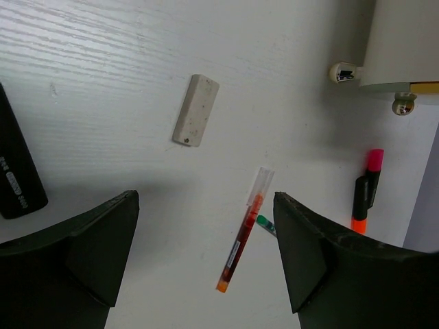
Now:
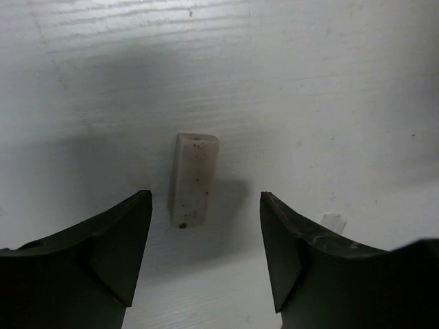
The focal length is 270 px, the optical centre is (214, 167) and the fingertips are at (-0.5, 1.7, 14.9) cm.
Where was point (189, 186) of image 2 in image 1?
[197, 108]
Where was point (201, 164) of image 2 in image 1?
[208, 94]
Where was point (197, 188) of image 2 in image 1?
[201, 113]
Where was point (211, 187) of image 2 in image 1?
[209, 114]
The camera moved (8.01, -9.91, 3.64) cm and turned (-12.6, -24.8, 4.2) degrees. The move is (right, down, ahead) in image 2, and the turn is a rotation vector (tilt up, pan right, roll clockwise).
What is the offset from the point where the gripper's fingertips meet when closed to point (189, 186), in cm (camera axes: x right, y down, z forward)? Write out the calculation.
Match in image 1: (197, 108)
Lens distortion: small
Corrected for the turn = (197, 108) rotated by (12.6, 24.8, -4.2) degrees = (315, 31)
Disparity in y = 31 - 186 = -155 px
Pixels from centre = 31 - 167 = -136 px
Depth = (focal length × move down - pixels from centre × move ahead) / disparity = (270 × (-9.91) - (-136) × 3.64) / (-155) = (-2675.7 - (-495.04)) / (-155) = -2180.66 / (-155) = 14.1 cm
Right of the camera = (x - centre x) × depth / focal length = (189 - 214) × 14.1 / 270 = -1.3 cm
Down from the camera = (y - centre y) × depth / focal length = (186 - 167) × 14.1 / 270 = 1.0 cm
From the fingertips = (right, down, depth) - fingertips = (-1.3, 1.0, 14.1) - (-0.5, 1.7, 14.9) = (-0.8, -0.7, -0.8) cm
If I closed now, would that point be between the fingertips? maybe
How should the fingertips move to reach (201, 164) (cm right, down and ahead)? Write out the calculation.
Match in image 1: (208, 94)
Lens distortion: small
Corrected for the turn = (208, 94) rotated by (12.6, 24.8, -4.2) degrees = (328, 10)
Disparity in y = 10 - 164 = -154 px
Pixels from centre = 10 - 167 = -157 px
Depth = (focal length × move down - pixels from centre × move ahead) / disparity = (270 × (-9.91) - (-157) × 3.64) / (-154) = (-2675.7 - (-571.48)) / (-154) = -2104.22 / (-154) = 13.7 cm
Right of the camera = (x - centre x) × depth / focal length = (201 - 214) × 13.7 / 270 = -0.7 cm
Down from the camera = (y - centre y) × depth / focal length = (164 - 167) × 13.7 / 270 = -0.2 cm
From the fingertips = (right, down, depth) - fingertips = (-0.7, -0.2, 13.7) - (-0.5, 1.7, 14.9) = (-0.2, -1.9, -1.2) cm
If I closed now, would that point be between the fingertips? no
